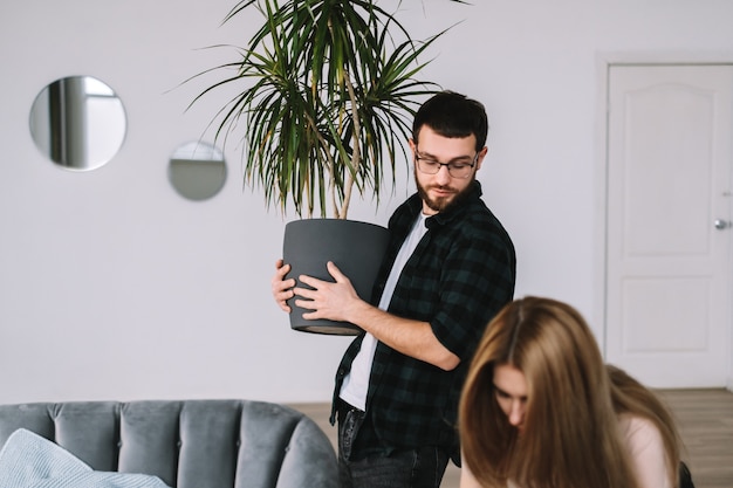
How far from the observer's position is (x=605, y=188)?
4.95 m

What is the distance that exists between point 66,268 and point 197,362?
995 millimetres

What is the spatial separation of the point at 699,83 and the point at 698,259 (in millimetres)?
1152

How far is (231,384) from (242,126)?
162 centimetres

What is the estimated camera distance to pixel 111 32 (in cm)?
466

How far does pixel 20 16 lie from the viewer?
182 inches

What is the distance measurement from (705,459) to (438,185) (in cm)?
289

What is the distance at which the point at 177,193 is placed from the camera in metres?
4.74

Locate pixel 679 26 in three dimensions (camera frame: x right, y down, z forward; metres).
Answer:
(2.03, -1.41, 4.93)

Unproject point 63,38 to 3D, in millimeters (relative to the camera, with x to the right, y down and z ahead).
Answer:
(-1852, -1261, 4652)

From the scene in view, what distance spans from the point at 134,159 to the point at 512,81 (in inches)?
95.8

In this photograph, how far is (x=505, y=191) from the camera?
489cm

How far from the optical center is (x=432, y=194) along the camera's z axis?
1.57 metres

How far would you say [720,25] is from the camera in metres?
4.95

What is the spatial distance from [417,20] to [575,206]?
1.57 m

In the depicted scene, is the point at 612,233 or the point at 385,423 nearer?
the point at 385,423

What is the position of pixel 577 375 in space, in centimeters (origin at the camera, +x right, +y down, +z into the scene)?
(30, 19, 108)

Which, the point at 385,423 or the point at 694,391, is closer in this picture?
the point at 385,423

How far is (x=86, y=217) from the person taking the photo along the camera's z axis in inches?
185

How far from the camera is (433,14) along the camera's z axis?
189 inches
